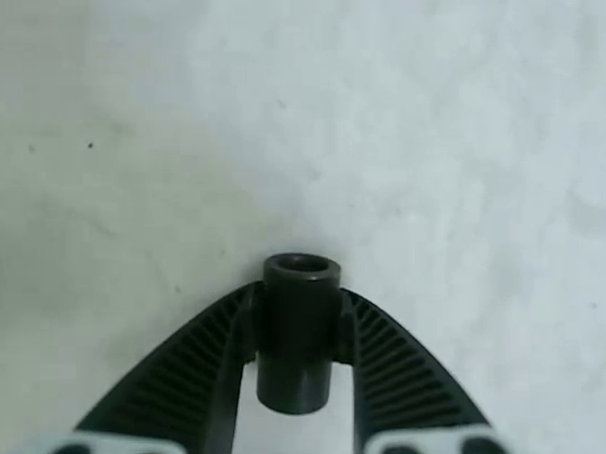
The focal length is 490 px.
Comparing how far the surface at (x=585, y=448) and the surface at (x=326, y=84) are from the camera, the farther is the surface at (x=585, y=448).
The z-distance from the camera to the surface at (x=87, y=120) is 11.1cm.
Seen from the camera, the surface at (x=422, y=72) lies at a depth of 10.9cm.
